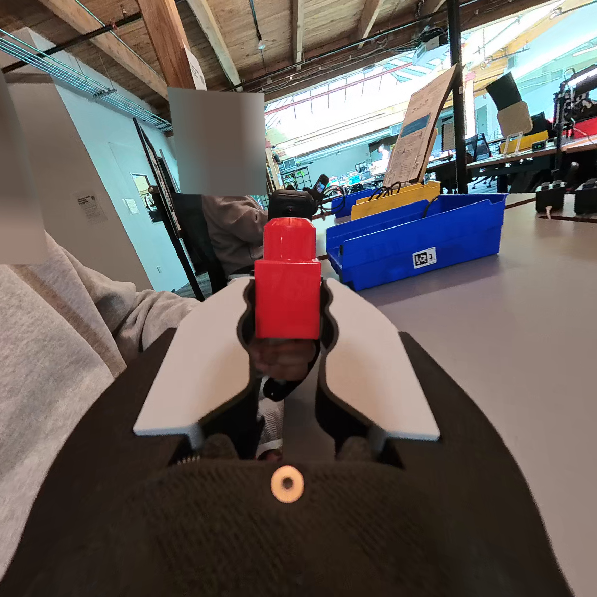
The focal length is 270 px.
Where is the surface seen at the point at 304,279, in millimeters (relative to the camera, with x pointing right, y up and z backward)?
(2, 9, -126)

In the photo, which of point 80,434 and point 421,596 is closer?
point 421,596

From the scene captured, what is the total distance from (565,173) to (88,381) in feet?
8.91

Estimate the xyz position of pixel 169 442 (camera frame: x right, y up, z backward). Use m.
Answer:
(-0.029, -0.032, -0.060)

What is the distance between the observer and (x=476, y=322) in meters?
0.34

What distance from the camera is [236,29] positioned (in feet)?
13.09

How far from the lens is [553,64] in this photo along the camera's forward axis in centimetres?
493.5

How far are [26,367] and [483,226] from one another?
0.62 m

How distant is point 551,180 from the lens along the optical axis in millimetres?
2261

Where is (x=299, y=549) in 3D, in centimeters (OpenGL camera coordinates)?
(0.0, -3.9, -4.3)

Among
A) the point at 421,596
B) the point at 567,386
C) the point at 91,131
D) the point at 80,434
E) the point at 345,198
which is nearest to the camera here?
the point at 421,596

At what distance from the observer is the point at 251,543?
43 mm

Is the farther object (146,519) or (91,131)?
(91,131)

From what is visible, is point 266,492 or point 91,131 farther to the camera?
point 91,131

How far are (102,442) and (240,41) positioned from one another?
5953mm

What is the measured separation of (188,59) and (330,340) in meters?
2.16

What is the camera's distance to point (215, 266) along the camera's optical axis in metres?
1.20

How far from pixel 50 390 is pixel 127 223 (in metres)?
4.32

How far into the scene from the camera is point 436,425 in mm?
67

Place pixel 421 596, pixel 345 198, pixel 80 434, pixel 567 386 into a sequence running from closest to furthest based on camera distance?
pixel 421 596, pixel 80 434, pixel 567 386, pixel 345 198

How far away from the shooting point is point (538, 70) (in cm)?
504.1

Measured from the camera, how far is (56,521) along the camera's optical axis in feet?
0.15
